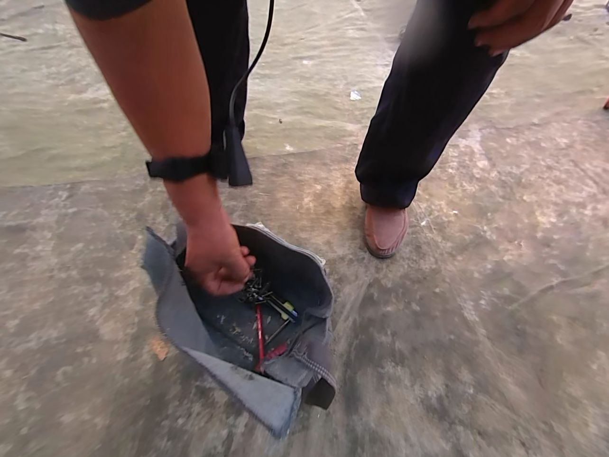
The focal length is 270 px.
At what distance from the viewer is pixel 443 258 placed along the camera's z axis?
0.616 meters

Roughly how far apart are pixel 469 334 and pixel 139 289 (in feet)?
2.195

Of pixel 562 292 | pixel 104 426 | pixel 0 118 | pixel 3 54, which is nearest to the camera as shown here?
pixel 104 426

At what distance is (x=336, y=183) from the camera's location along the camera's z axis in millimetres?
744

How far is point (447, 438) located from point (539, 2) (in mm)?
574

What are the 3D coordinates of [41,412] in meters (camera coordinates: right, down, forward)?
(-0.436, 0.305, 0.455)

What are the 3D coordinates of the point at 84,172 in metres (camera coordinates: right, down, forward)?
(-0.595, -0.152, 0.741)

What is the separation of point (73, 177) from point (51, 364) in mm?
476

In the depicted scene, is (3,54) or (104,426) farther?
(3,54)

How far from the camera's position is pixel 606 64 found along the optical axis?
3.710 ft

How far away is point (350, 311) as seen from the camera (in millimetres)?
544

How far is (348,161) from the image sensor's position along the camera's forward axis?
2.580ft

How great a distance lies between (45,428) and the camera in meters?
0.445

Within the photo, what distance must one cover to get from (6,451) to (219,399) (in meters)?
0.329

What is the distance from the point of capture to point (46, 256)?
0.612m

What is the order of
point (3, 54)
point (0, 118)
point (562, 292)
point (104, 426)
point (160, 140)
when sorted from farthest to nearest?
point (3, 54) → point (0, 118) → point (562, 292) → point (104, 426) → point (160, 140)

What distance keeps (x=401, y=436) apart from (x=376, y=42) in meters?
1.300

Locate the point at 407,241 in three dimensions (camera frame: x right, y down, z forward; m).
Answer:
(0.238, 0.030, 0.633)

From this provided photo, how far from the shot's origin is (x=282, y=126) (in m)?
0.860

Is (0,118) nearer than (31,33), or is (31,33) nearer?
(0,118)

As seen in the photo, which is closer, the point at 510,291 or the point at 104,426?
the point at 104,426

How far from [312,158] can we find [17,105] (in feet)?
3.132

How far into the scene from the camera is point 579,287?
581mm
